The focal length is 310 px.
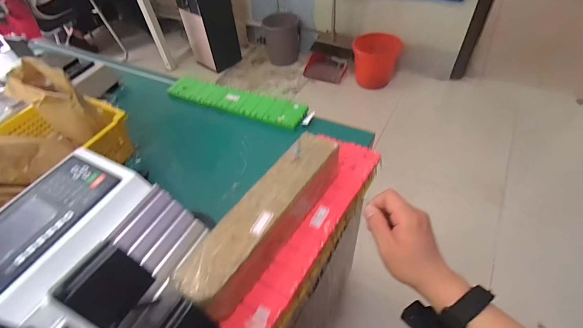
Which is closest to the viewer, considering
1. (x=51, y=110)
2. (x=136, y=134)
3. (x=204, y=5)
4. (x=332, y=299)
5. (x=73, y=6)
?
(x=51, y=110)

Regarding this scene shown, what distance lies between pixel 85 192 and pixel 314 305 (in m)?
0.88

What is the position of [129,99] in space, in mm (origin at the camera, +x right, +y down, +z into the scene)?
(-399, -158, 753)

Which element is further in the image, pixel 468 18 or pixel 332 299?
pixel 468 18

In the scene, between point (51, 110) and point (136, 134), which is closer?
point (51, 110)

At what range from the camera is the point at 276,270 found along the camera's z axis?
0.39 m

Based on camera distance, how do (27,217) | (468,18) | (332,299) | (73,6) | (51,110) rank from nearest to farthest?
1. (27,217)
2. (51,110)
3. (332,299)
4. (468,18)
5. (73,6)

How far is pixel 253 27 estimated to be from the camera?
2.18 metres

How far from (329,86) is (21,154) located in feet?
5.39

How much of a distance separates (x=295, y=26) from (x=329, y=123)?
1652mm

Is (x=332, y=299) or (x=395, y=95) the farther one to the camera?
(x=395, y=95)

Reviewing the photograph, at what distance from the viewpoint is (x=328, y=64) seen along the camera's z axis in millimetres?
2012

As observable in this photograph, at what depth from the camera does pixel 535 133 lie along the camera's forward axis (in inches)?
60.90

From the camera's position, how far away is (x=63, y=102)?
477 mm

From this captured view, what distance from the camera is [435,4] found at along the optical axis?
1.64m

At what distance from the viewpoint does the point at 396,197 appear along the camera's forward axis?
1.298 feet

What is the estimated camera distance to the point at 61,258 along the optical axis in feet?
1.08

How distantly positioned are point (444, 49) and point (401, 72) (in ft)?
0.85

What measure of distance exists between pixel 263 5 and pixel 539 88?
5.610ft

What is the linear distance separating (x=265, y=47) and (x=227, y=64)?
30.6 cm

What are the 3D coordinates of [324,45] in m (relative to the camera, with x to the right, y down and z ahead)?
(0.202, -0.741, 1.967)

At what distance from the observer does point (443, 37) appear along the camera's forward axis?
1.72 metres

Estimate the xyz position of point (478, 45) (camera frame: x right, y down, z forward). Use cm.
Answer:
(102.1, -65.0, 175.3)
